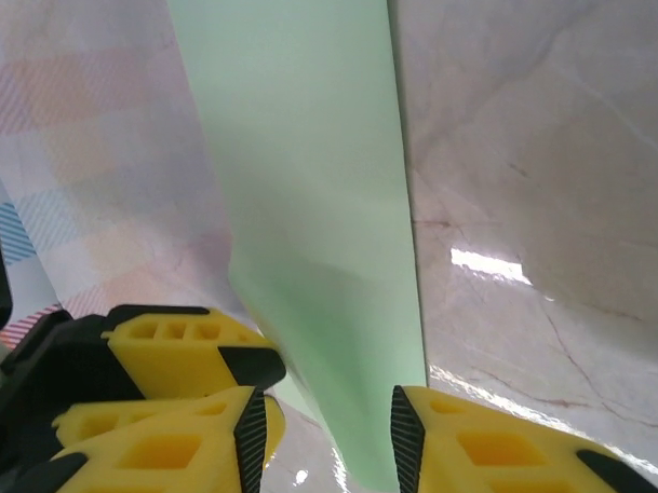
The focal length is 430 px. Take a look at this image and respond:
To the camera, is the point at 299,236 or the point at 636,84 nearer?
the point at 636,84

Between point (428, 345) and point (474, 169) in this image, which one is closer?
point (474, 169)

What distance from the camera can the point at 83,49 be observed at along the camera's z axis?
21.2 cm

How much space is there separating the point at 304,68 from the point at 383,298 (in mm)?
73

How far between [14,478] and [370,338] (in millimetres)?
109

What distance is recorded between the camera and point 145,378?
153 millimetres

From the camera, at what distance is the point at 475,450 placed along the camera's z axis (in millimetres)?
70

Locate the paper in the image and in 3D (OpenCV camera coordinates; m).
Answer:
(306,181), at (-0.007, -0.021, 0.139)

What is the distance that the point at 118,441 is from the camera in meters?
0.07

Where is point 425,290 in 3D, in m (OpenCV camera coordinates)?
(0.028, 0.013, 0.123)

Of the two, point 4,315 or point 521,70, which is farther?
point 4,315

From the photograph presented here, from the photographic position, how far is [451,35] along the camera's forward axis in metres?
0.09

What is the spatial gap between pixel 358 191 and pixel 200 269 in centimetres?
12.9

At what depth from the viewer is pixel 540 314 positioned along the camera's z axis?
101mm

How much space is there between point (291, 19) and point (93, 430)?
12.8 cm

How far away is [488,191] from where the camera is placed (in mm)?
97

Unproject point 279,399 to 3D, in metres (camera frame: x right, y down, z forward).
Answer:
(-0.027, 0.082, 0.225)

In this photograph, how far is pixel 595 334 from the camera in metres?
0.09
